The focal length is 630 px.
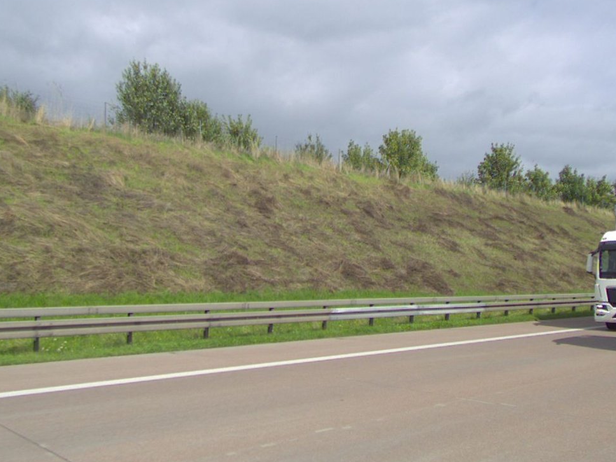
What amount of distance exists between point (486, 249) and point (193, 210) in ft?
65.3

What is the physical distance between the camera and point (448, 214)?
40.0 meters

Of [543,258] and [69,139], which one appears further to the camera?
[543,258]

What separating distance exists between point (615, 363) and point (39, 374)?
9.76 metres

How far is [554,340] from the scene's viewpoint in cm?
1556

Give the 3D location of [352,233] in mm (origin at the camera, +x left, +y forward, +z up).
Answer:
(-2058, 30105, -129)

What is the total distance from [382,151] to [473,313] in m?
31.4

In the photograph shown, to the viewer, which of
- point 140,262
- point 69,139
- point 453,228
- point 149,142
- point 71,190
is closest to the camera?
point 140,262

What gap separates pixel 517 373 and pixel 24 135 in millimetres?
20821

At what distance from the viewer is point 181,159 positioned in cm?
2887

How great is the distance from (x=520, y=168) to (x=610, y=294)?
4394 centimetres

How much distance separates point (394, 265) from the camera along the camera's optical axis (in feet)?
94.3

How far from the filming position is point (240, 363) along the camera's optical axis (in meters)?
11.0

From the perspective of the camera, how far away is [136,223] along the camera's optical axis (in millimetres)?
21526

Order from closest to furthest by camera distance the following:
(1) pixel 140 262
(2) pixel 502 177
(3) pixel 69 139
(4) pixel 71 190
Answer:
(1) pixel 140 262, (4) pixel 71 190, (3) pixel 69 139, (2) pixel 502 177

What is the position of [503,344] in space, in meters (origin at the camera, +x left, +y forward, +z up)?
(-4.41, 14.49, -2.50)

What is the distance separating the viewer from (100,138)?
2688 cm

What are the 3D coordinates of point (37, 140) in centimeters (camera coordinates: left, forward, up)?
(1041, 2398, 335)

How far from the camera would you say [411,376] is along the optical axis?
31.3 ft

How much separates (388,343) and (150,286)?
7.70 metres

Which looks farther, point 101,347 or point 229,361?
point 101,347

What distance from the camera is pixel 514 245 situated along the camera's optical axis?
40.4 m

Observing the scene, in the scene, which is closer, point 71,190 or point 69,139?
point 71,190
